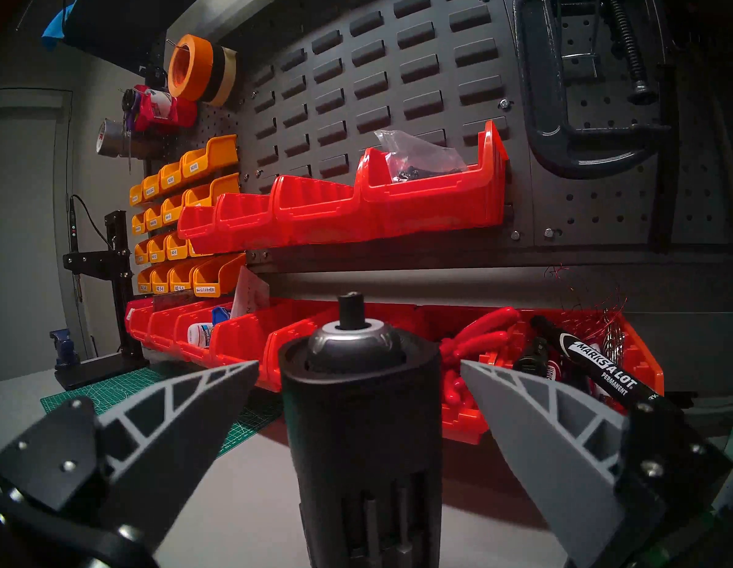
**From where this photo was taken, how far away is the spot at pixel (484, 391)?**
95mm or so.

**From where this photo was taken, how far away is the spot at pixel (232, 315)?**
396mm or so.

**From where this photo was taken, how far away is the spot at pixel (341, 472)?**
89mm or so.

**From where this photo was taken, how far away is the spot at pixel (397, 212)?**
240mm or so.

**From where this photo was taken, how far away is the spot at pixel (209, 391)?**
79mm or so.

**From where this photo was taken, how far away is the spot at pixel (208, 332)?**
415mm or so.

